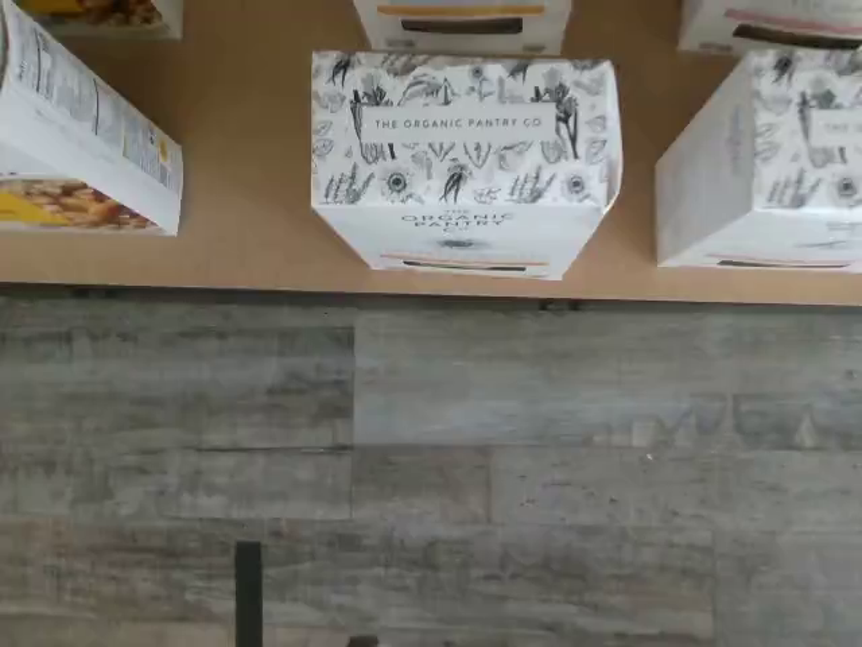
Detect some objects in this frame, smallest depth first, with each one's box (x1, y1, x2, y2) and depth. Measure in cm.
- white food box: [657, 50, 862, 272]; 31.9 cm
- white food box: [311, 51, 622, 280]; 32.1 cm
- white food box: [0, 0, 183, 236]; 37.8 cm

